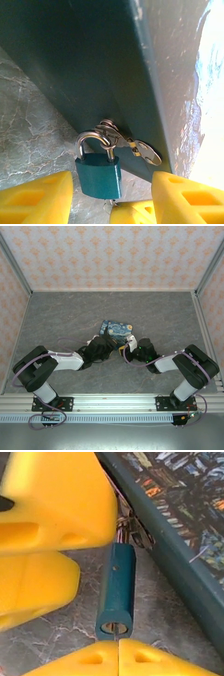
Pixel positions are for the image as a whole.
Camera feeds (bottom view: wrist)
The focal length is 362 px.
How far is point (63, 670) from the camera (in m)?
0.074
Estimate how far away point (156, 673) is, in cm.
7.3
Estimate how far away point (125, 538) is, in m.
0.123
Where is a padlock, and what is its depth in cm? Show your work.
Location: (117, 586)
Edge pixels: (102, 577), (135, 578)
Apparent span = sqrt((135 - 102)^2 + (578 - 577)^2) = 33 px
True span: about 1.0 cm
Distance from the camera = focal length * true span / apparent span = 362 * 1.0 / 33 = 11.0 cm
